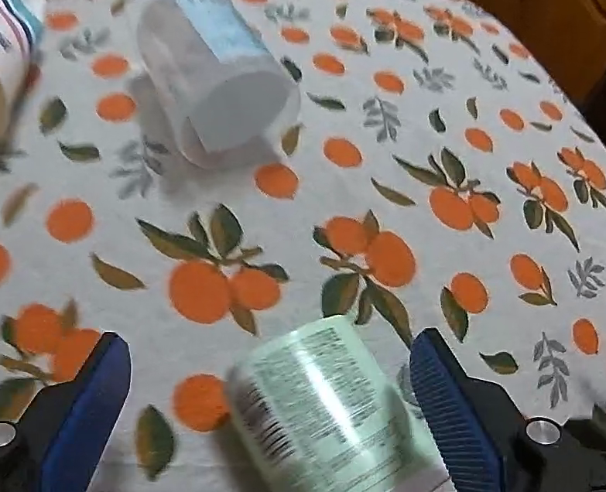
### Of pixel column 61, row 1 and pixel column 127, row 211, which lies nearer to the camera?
pixel column 127, row 211

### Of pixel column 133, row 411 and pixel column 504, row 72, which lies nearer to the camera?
pixel column 133, row 411

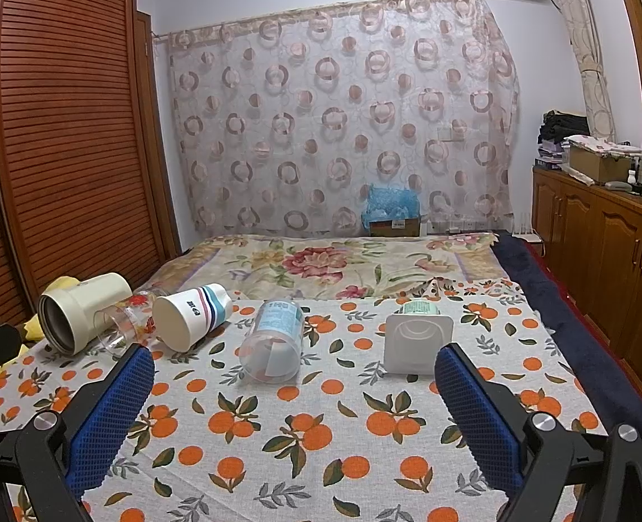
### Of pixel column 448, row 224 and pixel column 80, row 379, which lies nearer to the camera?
pixel column 80, row 379

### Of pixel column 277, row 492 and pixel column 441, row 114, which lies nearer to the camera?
pixel column 277, row 492

